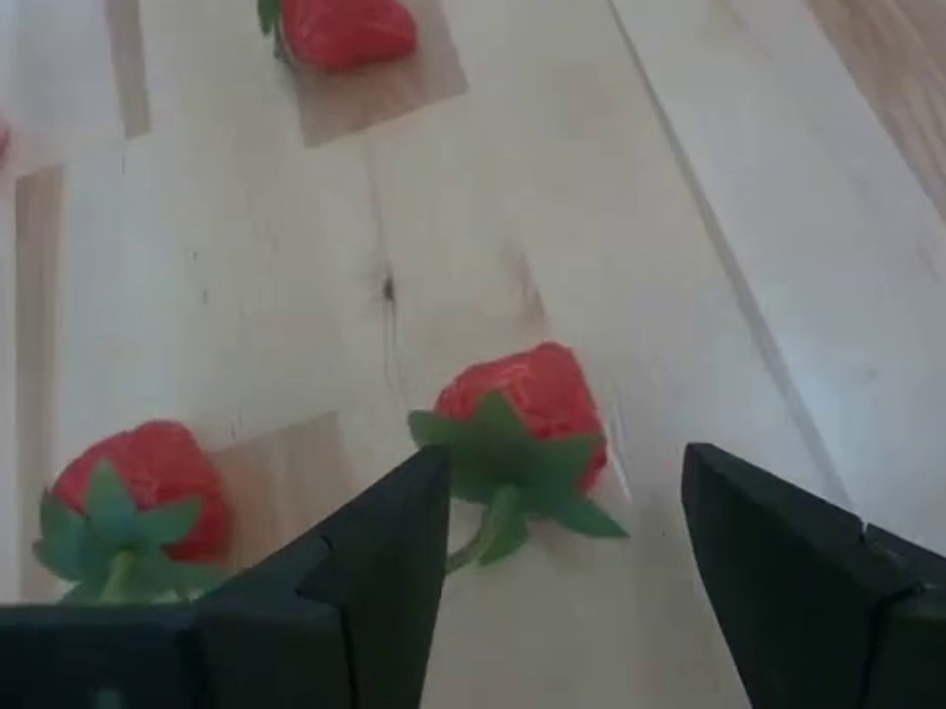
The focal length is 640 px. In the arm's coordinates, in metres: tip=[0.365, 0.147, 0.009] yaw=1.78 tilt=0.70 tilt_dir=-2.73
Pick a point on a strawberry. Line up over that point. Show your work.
Strawberry: pixel (135, 511)
Where the gripper would land: (570, 469)
Error right in the picture ≈ -0.078 m
Error up in the picture ≈ -0.008 m
Picture right, in the arm's axes = (cos(yaw), sin(yaw)) = (cos(1.78), sin(1.78)) = (-0.208, 0.978)
Picture up, in the arm's axes = (-sin(yaw), cos(yaw)) = (-0.978, -0.208)
Move = error right * picture right + error up * picture up = -0.078 * (-0.208, 0.978) + (-0.008) * (-0.978, -0.208) = (0.024, -0.075) m
Target = tip + move = (0.365, 0.147) + (0.024, -0.075) = (0.389, 0.072) m
Length of the move = sqrt(0.024^2 + (-0.075)^2) = 0.079 m
Lined up already (within 0.02 m)? 0.079 >= 0.02, so no
